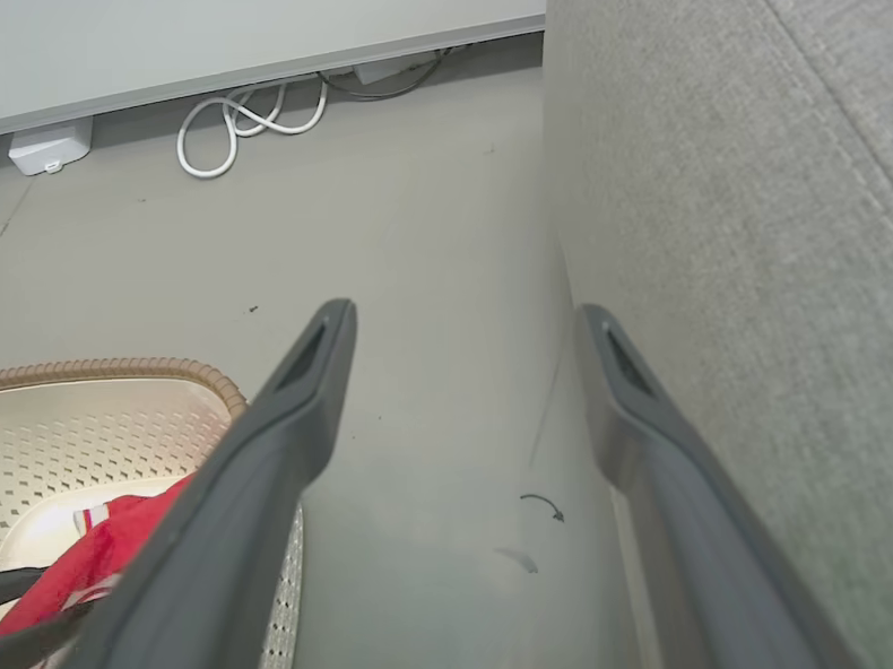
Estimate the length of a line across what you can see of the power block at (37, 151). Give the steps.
Real span ≈ 10.0 cm
Endpoints: (9, 157), (90, 140)
Apparent span = √((90 − 9)² + (157 − 140)²) = 83 px
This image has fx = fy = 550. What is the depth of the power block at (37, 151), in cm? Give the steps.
Distance = focal length × real span ÷ apparent span = 550 × 10.0 ÷ 83 = 66.3 cm
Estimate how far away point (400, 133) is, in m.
0.661
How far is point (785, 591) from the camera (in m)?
0.056
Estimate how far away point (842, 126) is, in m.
0.120
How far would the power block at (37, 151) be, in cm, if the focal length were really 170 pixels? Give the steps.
Distance = focal length × real span ÷ apparent span = 170 × 10.0 ÷ 83 = 20.5 cm
